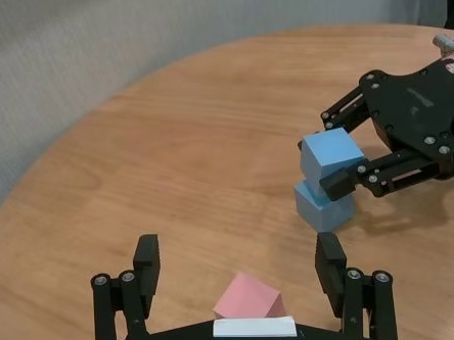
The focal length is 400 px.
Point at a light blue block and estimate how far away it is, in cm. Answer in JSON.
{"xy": [324, 213], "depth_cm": 28.2}
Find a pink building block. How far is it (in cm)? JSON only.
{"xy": [247, 299], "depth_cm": 23.9}
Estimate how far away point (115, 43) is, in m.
0.514
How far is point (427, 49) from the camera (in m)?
0.445
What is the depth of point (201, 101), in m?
0.471
